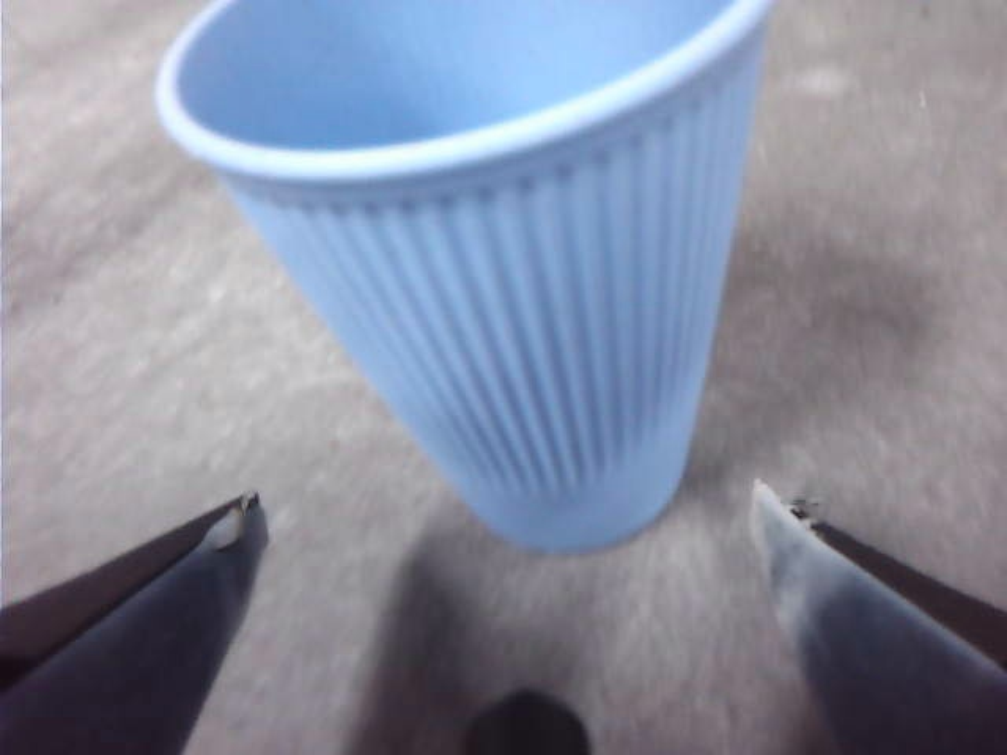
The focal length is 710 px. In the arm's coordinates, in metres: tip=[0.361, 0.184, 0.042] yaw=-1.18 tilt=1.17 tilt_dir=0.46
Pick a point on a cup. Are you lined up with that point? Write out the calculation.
Cup: pixel (504, 301)
Going straight down, the gripper lands at: (515, 512)
Gap right in the picture ≈ 0.008 m
Gap up in the picture ≈ -0.011 m (as if seen from straight overhead; perspective puts the point's pixel above the landing spot)
Picture right, in the arm's axes = (cos(yaw), sin(yaw)) = (cos(-1.18), sin(-1.18)) = (0.381, -0.925)
Picture up, in the arm's axes = (-sin(yaw), cos(yaw)) = (0.925, 0.381)
Move = gap right · picture right + gap up · picture up = 0.008 · (0.381, -0.925) + (-0.011) · (0.925, 0.381) = (-0.007, -0.012) m
Goal = tip + move = (0.361, 0.184) + (-0.007, -0.012) = (0.354, 0.172) m
Distance to move = √((-0.007)² + (-0.012)²) = 0.014 m
Lined up (within 0.02 m)? 0.014 < 0.02, so yes
